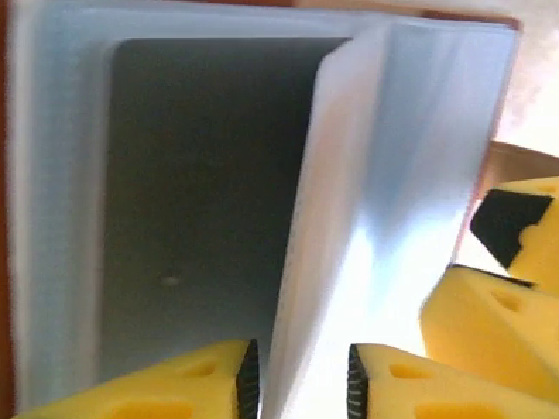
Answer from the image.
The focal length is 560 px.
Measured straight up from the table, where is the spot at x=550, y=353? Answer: 0.061 m.
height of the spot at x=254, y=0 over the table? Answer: 0.000 m.
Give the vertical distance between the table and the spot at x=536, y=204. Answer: 0.035 m.
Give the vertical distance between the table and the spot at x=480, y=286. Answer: 0.045 m.
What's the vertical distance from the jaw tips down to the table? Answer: 0.030 m.
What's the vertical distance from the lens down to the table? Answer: 0.075 m.
